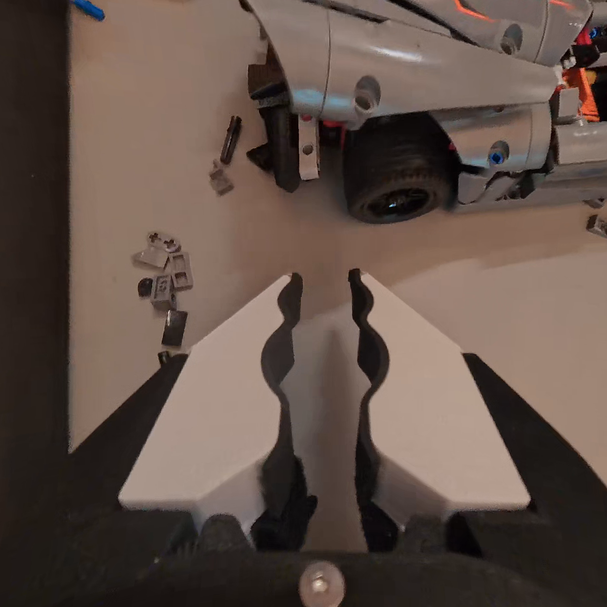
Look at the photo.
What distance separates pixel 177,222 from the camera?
Pixel 177,222 sits about 0.193m away.

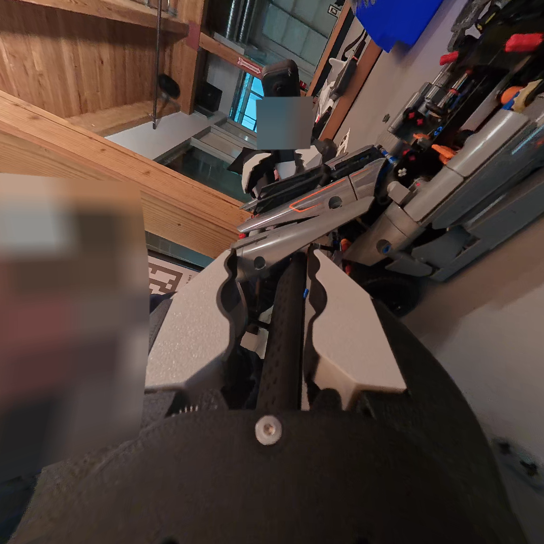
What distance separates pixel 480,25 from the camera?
Pixel 480,25 sits about 0.128m away.

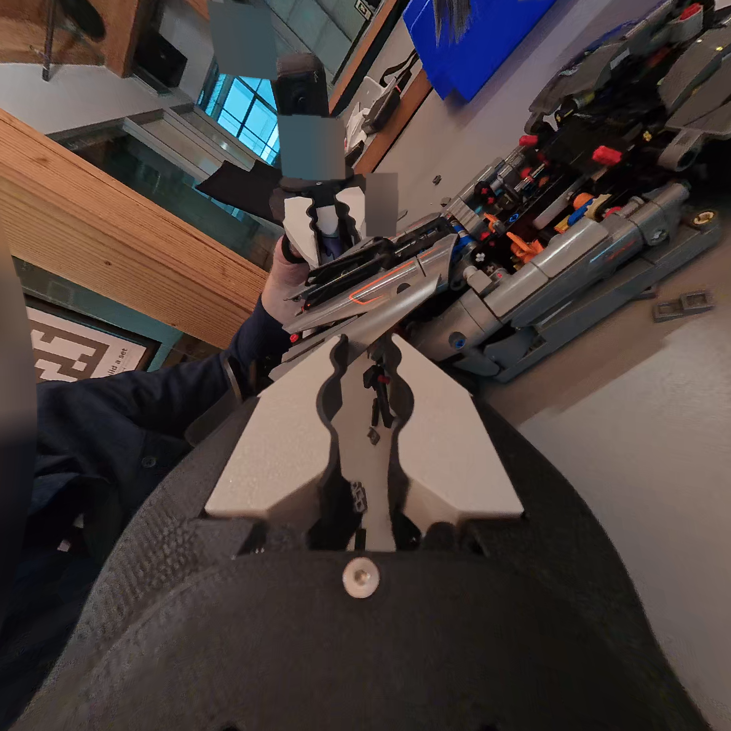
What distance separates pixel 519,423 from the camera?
Pixel 519,423 sits about 0.158m away.

